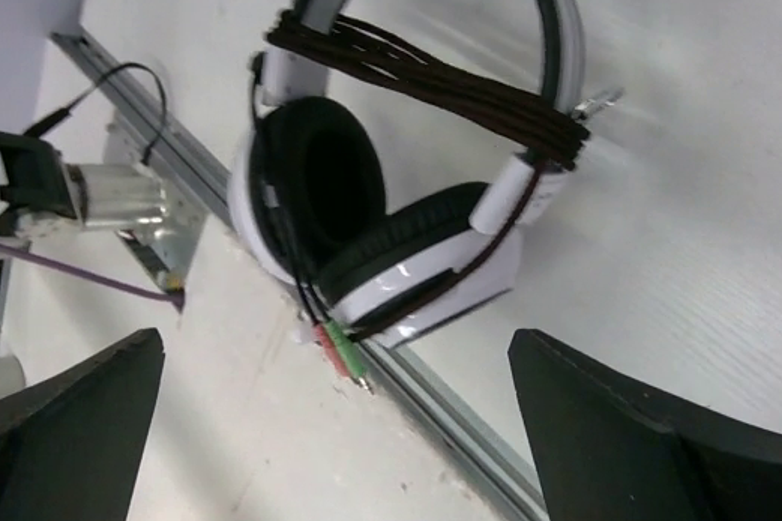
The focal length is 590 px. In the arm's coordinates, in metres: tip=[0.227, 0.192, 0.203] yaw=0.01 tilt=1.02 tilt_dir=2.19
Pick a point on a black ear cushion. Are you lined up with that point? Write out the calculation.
Black ear cushion: pixel (433, 219)
Going straight down, the gripper lands at: (620, 269)
Error right in the picture ≈ -0.042 m
Error up in the picture ≈ 0.027 m
Picture right, in the arm's axes = (cos(yaw), sin(yaw)) = (cos(0.01), sin(0.01)) = (1.000, 0.010)
Picture up, in the arm's axes = (-sin(yaw), cos(yaw)) = (-0.010, 1.000)
Move = error right * picture right + error up * picture up = -0.042 * (1.000, 0.010) + 0.027 * (-0.010, 1.000) = (-0.042, 0.027) m
Target = tip + move = (0.227, 0.192) + (-0.042, 0.027) = (0.185, 0.219) m
Distance to move = sqrt((-0.042)^2 + 0.027^2) = 0.050 m
Lined up (within 0.02 m)? 0.050 >= 0.02, so no
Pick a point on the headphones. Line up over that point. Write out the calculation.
Headphones: pixel (306, 186)
Going straight down, the gripper lands at: (620, 269)
Error right in the picture ≈ -0.110 m
Error up in the picture ≈ 0.044 m
Picture right, in the arm's axes = (cos(yaw), sin(yaw)) = (cos(0.01), sin(0.01)) = (1.000, 0.010)
Picture up, in the arm's axes = (-sin(yaw), cos(yaw)) = (-0.010, 1.000)
Move = error right * picture right + error up * picture up = -0.110 * (1.000, 0.010) + 0.044 * (-0.010, 1.000) = (-0.110, 0.043) m
Target = tip + move = (0.227, 0.192) + (-0.110, 0.043) = (0.117, 0.235) m
Distance to move = sqrt((-0.110)^2 + 0.043^2) = 0.118 m
Lined up already (within 0.02 m)? 0.118 >= 0.02, so no
